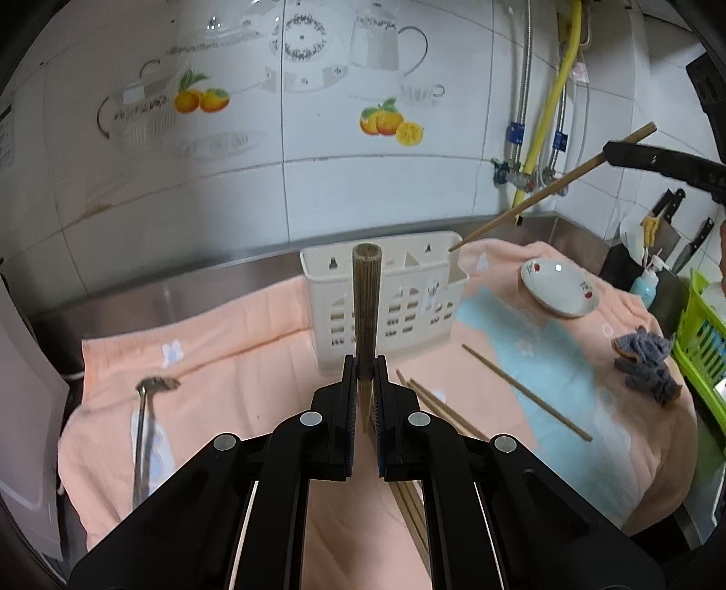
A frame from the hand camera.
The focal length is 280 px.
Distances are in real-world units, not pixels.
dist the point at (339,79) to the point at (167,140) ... 21.4 centimeters
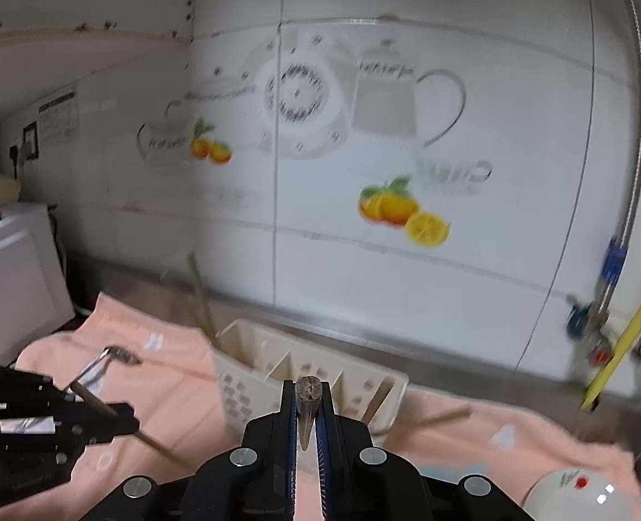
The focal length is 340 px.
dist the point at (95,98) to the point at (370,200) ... 47.4 centimeters
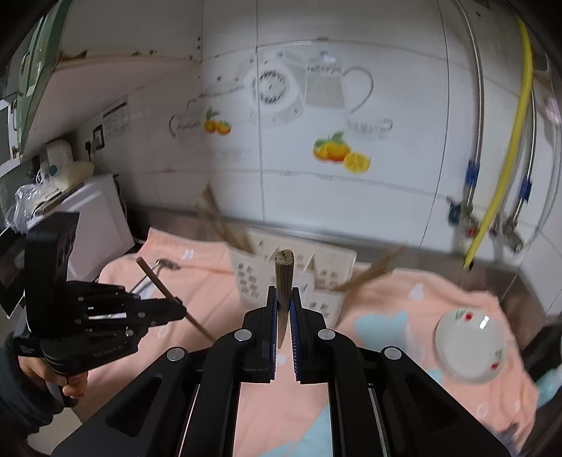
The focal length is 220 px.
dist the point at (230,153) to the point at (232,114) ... 8.0 centimeters
